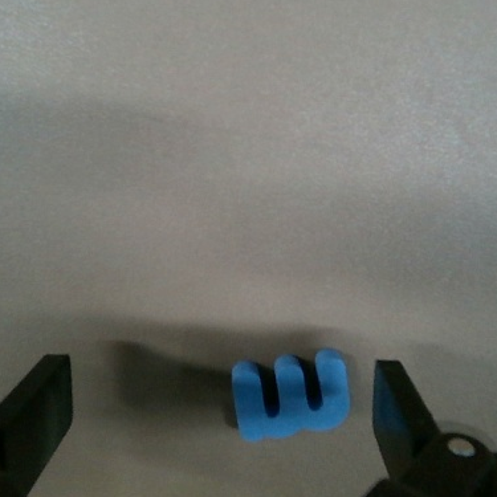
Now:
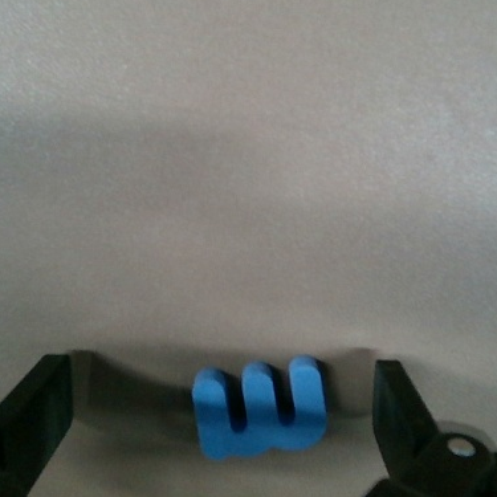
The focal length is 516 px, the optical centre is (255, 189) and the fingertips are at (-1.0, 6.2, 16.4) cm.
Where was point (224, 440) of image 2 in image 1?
[259, 424]
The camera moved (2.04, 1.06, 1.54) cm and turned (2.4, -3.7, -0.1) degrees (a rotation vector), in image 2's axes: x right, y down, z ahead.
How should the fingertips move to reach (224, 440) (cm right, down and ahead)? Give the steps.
Match in image 1: (259, 424)
Lens distortion: small
With the camera's turn undone = (259, 424) rotated by (-2.4, 3.7, 0.1) degrees = (292, 451)
Disparity in x = 292 - 224 = 68 px
Pixels from centre = 292 - 255 = 37 px
Depth = (focal length × move right - pixels from centre × move ahead) / disparity = (516 × 2.04 - 37 × 1.54) / 68 = (1052.64 - 56.98) / 68 = 995.66 / 68 = 14.6 cm
Right of the camera = (x - centre x) × depth / focal length = (224 - 255) × 14.6 / 516 = -0.9 cm
Down from the camera = (y - centre y) × depth / focal length = (440 - 189) × 14.6 / 516 = 7.1 cm
Offset = (right, down, depth) - fingertips = (-0.9, 7.1, 14.6) - (-1.0, 6.2, 16.4) = (0.1, 0.9, -1.8) cm
Would closing now pinch that exact spot? yes
